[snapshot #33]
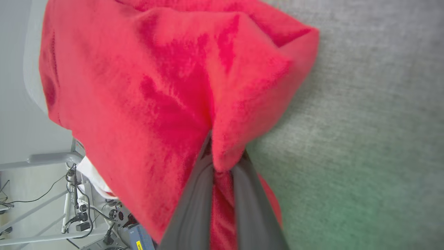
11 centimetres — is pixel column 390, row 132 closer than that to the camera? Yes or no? Yes
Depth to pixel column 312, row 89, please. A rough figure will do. I'd estimate 8 centimetres.
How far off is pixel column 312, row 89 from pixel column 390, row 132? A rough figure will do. Roughly 4 centimetres.
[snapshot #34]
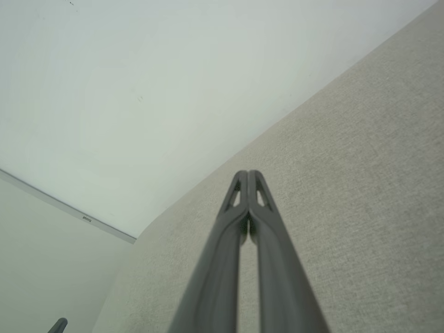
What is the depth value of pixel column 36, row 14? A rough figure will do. That's 58 centimetres.
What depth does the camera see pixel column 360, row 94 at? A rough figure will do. Roughly 29 centimetres.
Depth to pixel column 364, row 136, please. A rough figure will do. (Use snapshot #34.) It's 24 centimetres away.
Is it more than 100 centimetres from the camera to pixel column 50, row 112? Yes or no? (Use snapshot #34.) No
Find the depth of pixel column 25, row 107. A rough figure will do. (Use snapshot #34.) Close to 74 centimetres.
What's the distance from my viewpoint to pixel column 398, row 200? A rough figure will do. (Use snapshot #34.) 17 centimetres from the camera.
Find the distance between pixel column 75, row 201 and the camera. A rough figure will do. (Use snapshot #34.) Depth: 105 centimetres.
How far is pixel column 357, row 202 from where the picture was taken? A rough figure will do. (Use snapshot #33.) About 8 centimetres from the camera.
